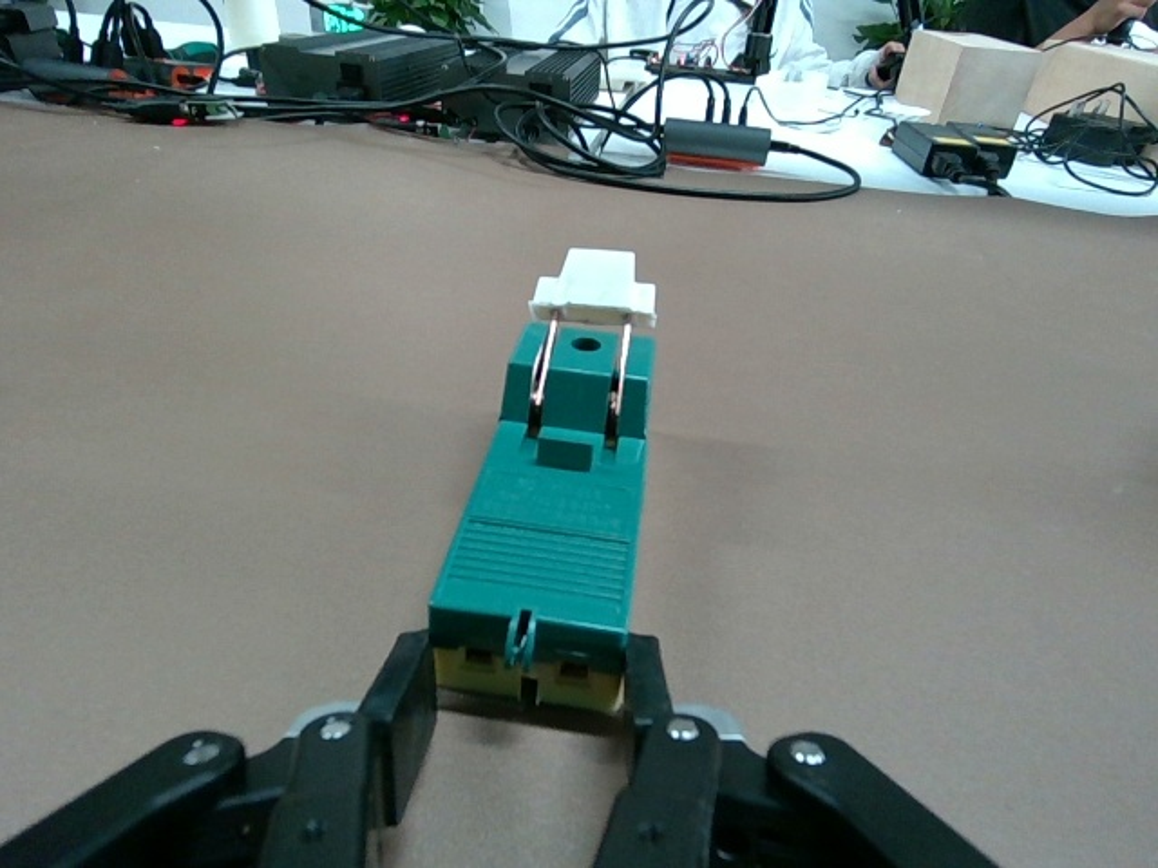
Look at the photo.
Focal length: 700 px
Operator: Do you know how wide the narrow dark green load switch is?
Robot: 41mm.
